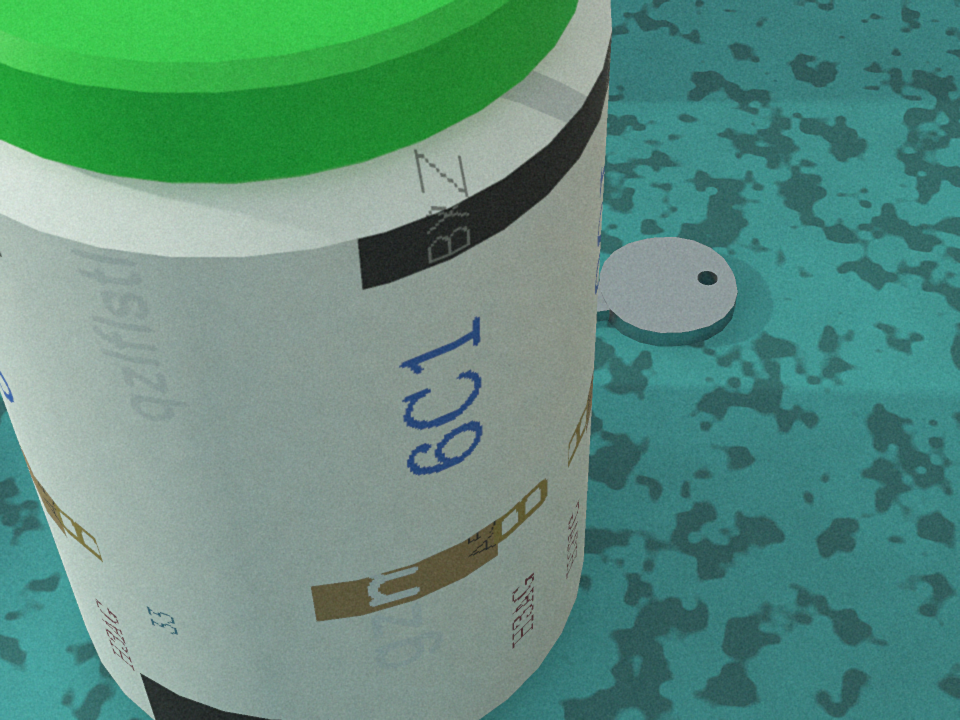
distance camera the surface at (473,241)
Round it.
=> 17 cm
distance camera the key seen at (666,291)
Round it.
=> 31 cm
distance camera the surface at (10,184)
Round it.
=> 16 cm
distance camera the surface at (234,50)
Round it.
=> 15 cm
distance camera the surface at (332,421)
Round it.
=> 18 cm
